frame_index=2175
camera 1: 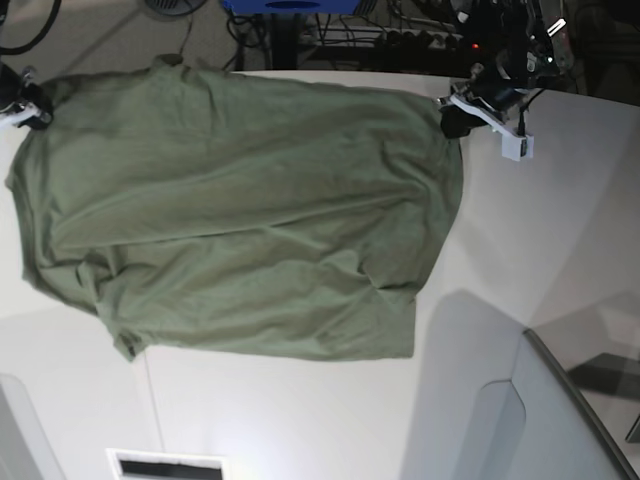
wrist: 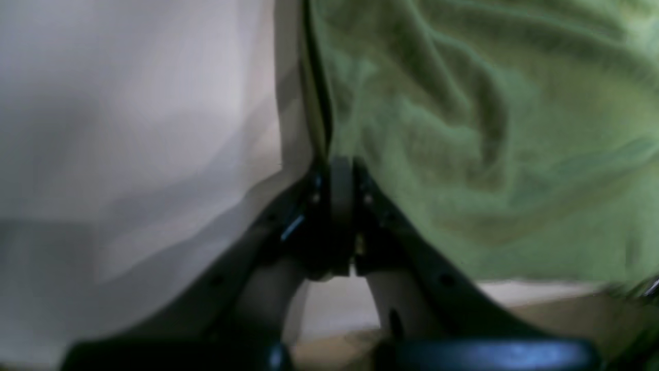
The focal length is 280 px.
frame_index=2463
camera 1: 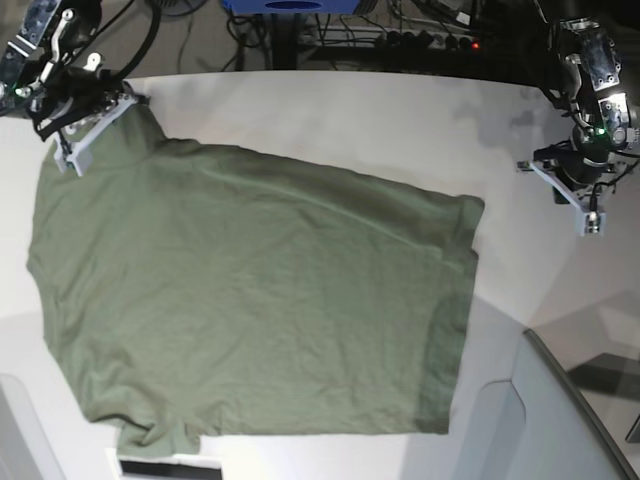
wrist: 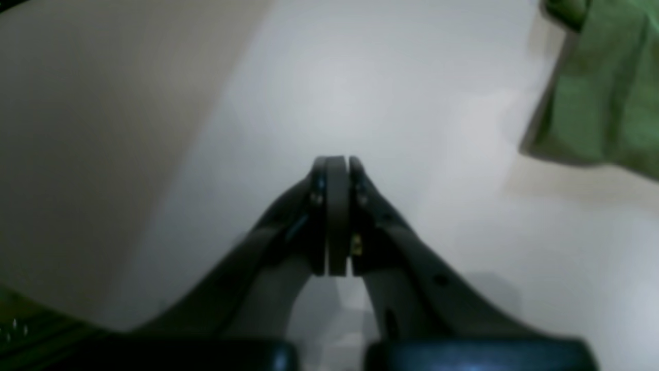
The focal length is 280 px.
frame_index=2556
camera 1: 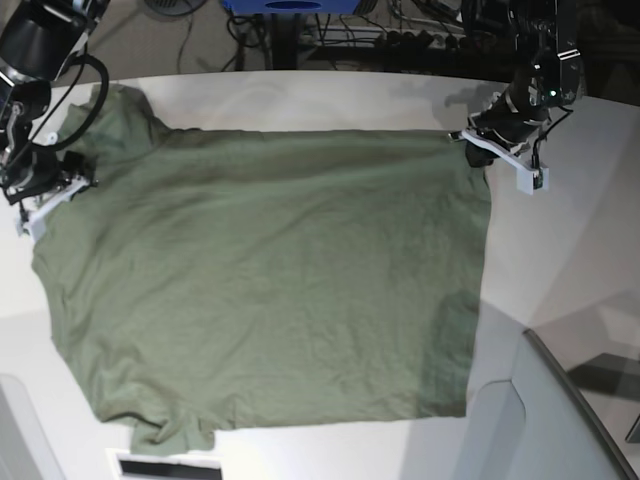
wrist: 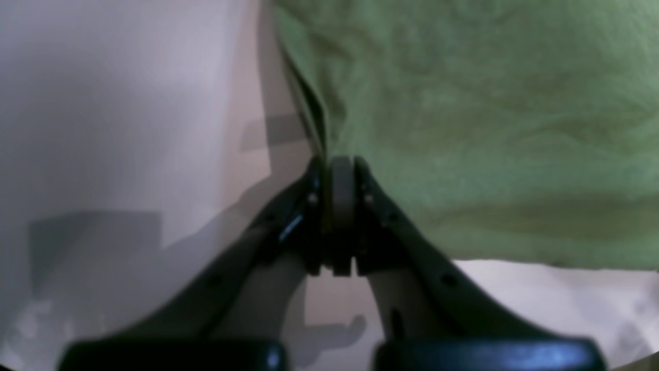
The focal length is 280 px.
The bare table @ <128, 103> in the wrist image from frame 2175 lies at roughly 3.2 inches from the camera.
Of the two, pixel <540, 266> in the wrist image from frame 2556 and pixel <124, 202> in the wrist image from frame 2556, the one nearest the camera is pixel <124, 202> in the wrist image from frame 2556.
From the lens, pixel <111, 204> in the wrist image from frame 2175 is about 3.3 inches away.
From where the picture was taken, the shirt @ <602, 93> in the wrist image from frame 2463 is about 6.0 inches away.
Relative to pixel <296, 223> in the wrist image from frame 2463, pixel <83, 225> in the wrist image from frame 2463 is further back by 5.9 inches.
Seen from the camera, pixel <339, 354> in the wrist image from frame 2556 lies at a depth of 5.7 inches.
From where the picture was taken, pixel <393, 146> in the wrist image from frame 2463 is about 7.0 inches away.
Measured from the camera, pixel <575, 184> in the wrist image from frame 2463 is 6.1 inches away.
